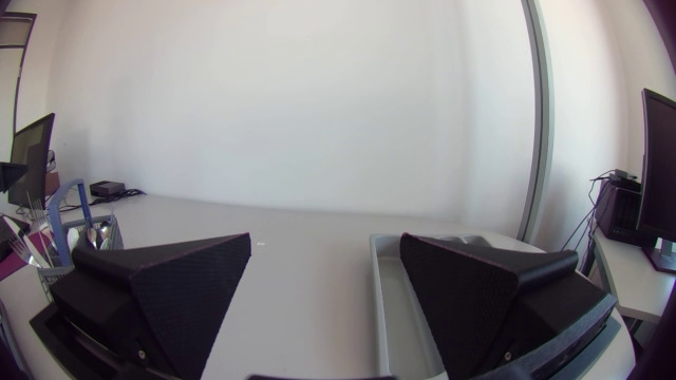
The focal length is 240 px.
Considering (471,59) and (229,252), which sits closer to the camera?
(229,252)

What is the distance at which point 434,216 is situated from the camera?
79.9cm

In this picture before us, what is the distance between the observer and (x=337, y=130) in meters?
0.780

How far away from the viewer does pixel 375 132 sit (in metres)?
0.769

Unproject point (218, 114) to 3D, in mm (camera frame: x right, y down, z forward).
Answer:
(-413, -238, 812)

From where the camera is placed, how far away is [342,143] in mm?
787

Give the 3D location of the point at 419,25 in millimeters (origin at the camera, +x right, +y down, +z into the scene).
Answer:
(321, -535, 676)

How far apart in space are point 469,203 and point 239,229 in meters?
0.789

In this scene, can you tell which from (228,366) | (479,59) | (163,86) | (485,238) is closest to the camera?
(228,366)

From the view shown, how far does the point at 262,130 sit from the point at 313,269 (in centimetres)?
52.8

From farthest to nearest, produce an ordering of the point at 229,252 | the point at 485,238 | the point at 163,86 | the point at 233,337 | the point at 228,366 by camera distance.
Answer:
the point at 163,86, the point at 485,238, the point at 233,337, the point at 228,366, the point at 229,252

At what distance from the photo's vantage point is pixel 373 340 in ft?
0.914

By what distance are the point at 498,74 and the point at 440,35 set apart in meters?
0.262

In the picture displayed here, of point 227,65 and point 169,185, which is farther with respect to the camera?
point 169,185

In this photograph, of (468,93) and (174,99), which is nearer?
(468,93)

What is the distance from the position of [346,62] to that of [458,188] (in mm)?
585

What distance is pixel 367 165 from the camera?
792 mm

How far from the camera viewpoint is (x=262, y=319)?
12.41 inches

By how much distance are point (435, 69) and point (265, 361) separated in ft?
2.914

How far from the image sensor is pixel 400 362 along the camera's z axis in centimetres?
23.2

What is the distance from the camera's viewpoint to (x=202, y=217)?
2.329ft

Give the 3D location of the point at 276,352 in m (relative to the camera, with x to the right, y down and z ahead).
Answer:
(-0.069, 0.231, 0.252)

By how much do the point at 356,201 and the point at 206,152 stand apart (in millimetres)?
597
